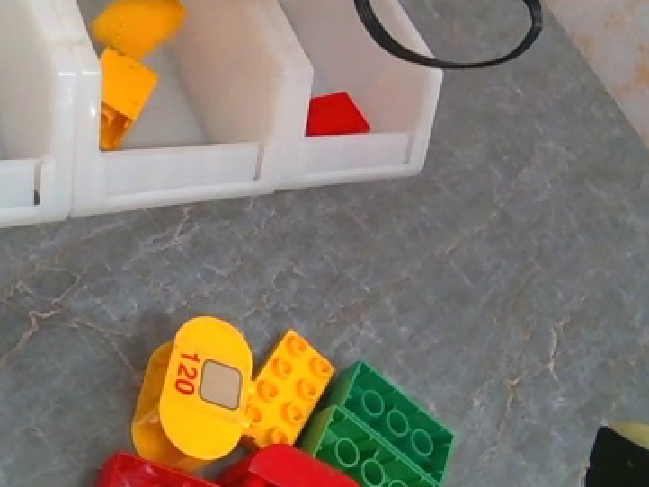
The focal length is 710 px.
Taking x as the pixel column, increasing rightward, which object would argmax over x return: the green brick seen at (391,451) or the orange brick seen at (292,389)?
the green brick
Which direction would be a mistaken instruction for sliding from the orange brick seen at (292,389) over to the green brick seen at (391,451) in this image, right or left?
left
